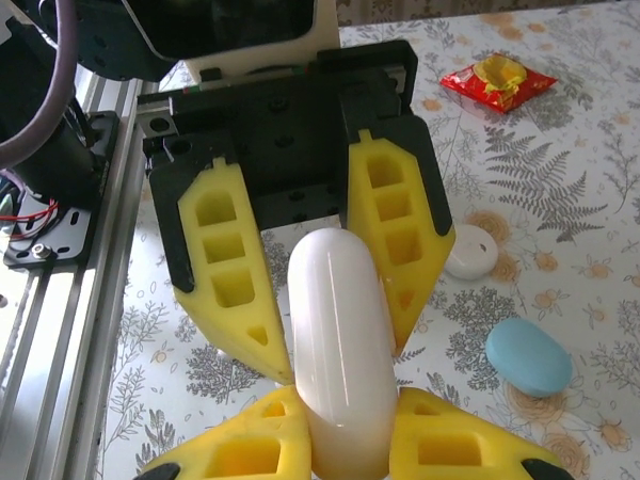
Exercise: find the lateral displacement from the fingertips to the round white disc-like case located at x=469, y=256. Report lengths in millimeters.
About 102 mm to the right, I think.

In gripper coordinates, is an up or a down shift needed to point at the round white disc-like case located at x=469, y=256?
Go down.

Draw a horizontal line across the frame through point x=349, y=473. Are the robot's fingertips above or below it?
The robot's fingertips appear above point x=349, y=473 in the frame.

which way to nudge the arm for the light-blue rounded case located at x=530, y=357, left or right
right

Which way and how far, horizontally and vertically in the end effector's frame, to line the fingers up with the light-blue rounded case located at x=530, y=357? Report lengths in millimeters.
The gripper should go 128 mm to the right and 113 mm down.

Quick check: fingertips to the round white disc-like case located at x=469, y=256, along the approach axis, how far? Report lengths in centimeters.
Looks like 23.5 cm.

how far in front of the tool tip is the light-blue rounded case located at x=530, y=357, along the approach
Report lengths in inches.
The light-blue rounded case located at x=530, y=357: 6.2 in.

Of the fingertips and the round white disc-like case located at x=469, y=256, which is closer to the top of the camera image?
The round white disc-like case located at x=469, y=256 is nearer the top of the camera image than the fingertips.

